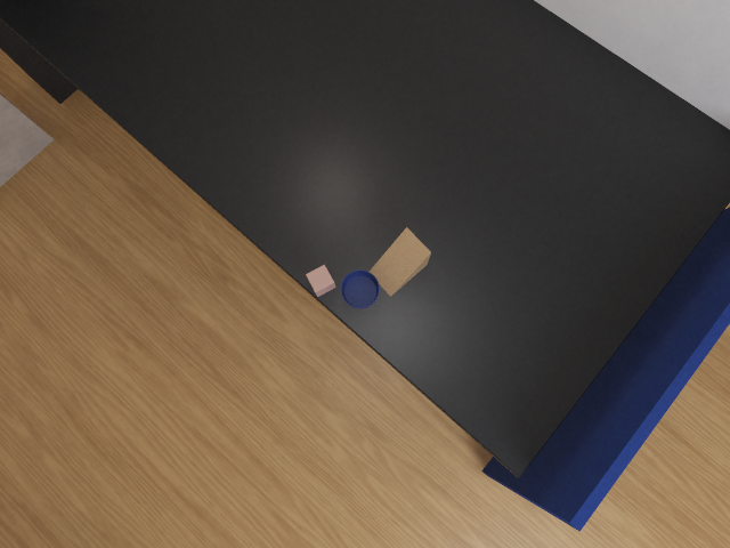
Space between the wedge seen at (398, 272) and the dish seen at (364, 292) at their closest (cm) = 0.7
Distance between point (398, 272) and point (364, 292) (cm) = 8.4
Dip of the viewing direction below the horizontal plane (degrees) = 75
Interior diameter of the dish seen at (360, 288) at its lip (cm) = 7.7
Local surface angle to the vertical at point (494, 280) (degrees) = 90
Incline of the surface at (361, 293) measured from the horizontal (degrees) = 0
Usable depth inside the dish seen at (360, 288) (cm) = 2.4
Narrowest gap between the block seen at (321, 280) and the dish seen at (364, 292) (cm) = 1.2
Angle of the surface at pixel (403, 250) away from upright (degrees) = 50
